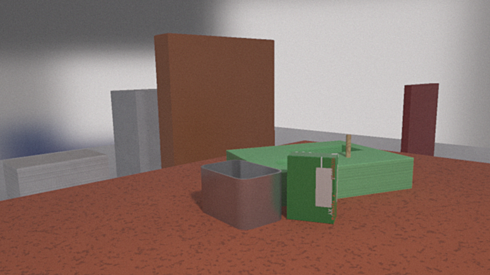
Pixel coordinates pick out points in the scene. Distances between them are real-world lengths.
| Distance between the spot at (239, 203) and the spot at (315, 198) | 80 millimeters |
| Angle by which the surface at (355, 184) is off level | 90° |
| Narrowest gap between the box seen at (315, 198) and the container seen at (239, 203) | 6 millimeters |
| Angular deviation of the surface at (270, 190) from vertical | 0° |
